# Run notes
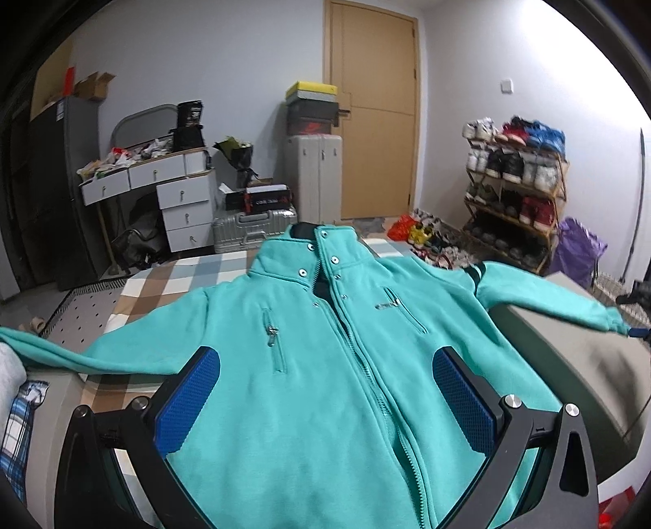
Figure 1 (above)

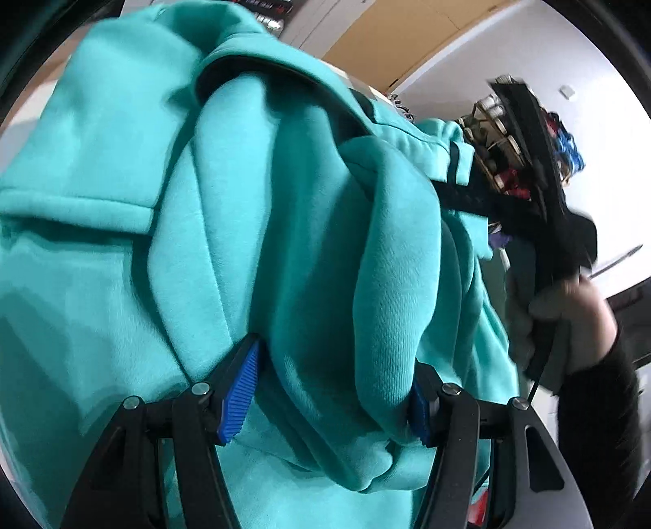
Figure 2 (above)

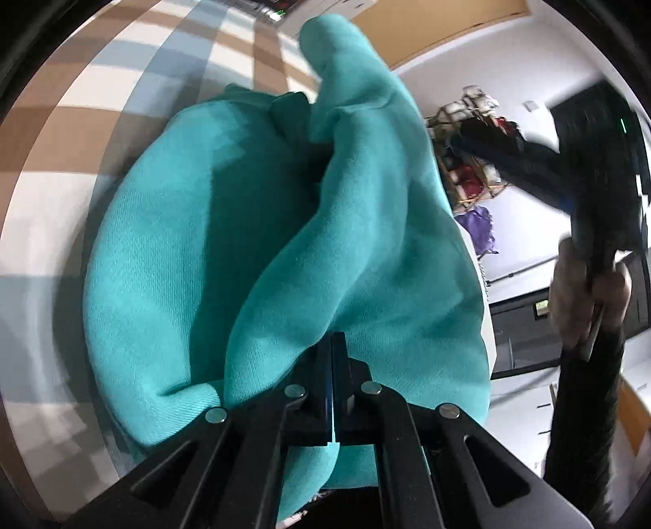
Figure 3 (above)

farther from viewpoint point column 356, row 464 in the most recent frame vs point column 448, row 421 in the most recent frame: point column 356, row 464 in the most recent frame
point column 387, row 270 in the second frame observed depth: 86mm
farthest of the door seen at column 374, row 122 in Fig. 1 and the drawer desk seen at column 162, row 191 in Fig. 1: the door
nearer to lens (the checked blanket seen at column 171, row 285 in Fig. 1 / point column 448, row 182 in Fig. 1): the checked blanket seen at column 171, row 285 in Fig. 1
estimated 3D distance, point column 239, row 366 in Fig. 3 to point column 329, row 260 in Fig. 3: 52mm
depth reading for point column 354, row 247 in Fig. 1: 485mm
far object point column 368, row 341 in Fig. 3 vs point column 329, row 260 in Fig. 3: point column 368, row 341 in Fig. 3
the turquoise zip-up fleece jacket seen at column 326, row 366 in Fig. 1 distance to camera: 289mm
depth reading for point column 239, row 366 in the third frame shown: 85mm
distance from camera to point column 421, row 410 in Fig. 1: 226mm
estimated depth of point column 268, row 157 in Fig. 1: 1642mm
